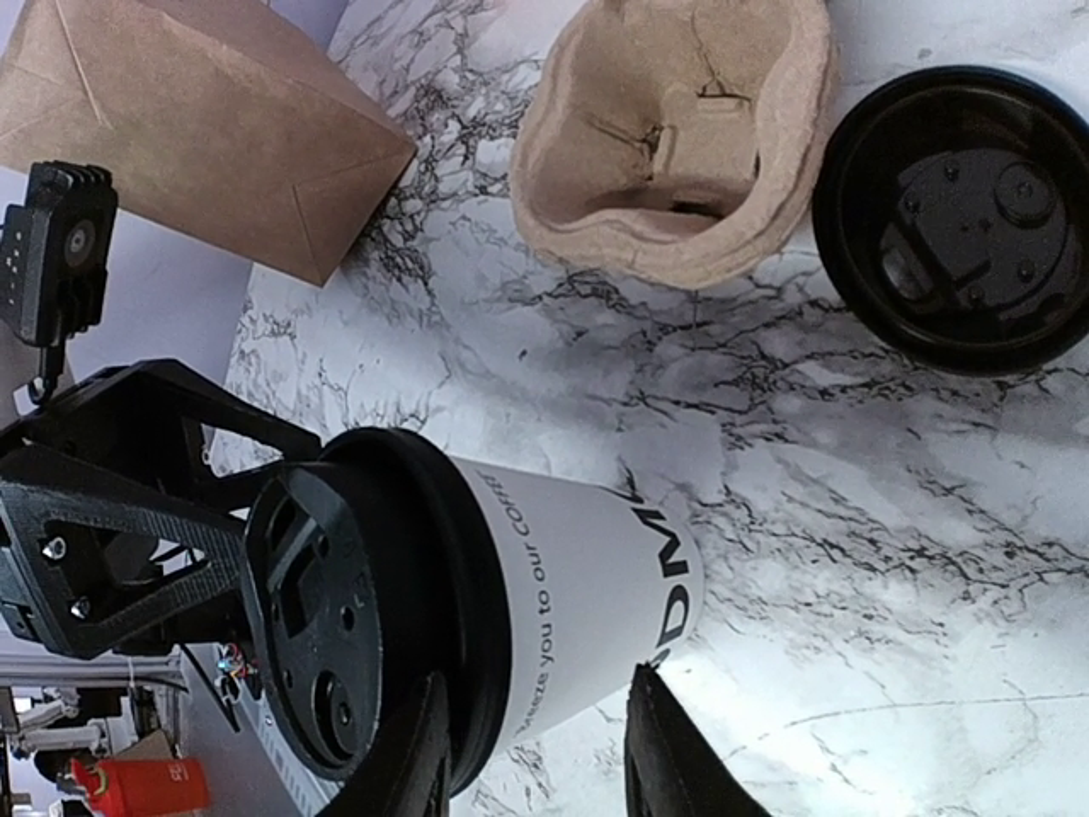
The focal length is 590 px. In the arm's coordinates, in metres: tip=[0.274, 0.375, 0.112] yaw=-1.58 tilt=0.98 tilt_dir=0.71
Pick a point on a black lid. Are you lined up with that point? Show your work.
Black lid: at (950, 205)
Where the gripper would land if lowered vertically: (762, 620)
Gap right in the picture: about 0.076 m
Gap up in the picture: about 0.114 m
Picture right, in the arm's axes = (cos(yaw), sin(yaw)) = (cos(-1.58), sin(-1.58)) = (-0.009, -1.000)
Picture up, in the arm's axes = (-sin(yaw), cos(yaw)) = (1.000, -0.009)
Move = gap right * picture right + gap up * picture up = 0.076 * (-0.009, -1.000) + 0.114 * (1.000, -0.009) = (0.113, -0.077) m
New position = tip + move = (0.274, 0.375) + (0.113, -0.077) = (0.387, 0.298) m
Length of the move = sqrt(0.113^2 + (-0.077)^2) = 0.137 m
Lined up (within 0.02 m)? 0.137 >= 0.02, so no
